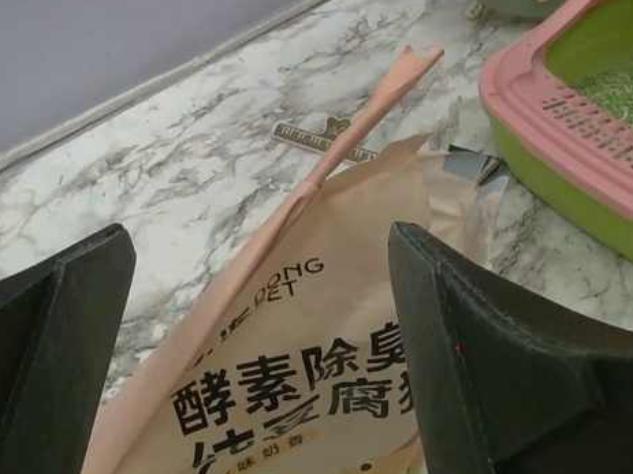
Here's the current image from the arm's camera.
**What's the fingertip-to-target distance if the target is the tan litter bag at pixel 275,387 (mm)? Roughly is fine.**
approx. 91 mm

